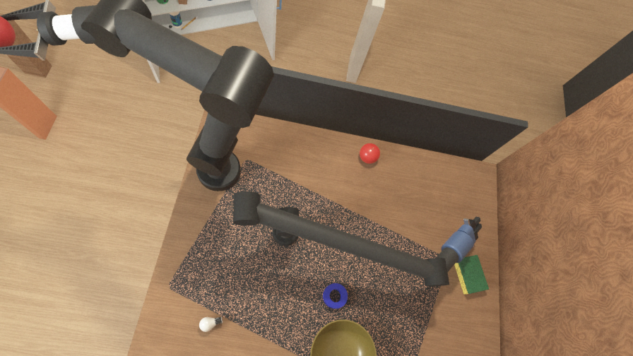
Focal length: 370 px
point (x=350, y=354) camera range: 36.2 inches
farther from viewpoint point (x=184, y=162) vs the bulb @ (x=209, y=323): point (x=184, y=162)
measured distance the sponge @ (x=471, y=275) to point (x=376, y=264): 10.1 inches
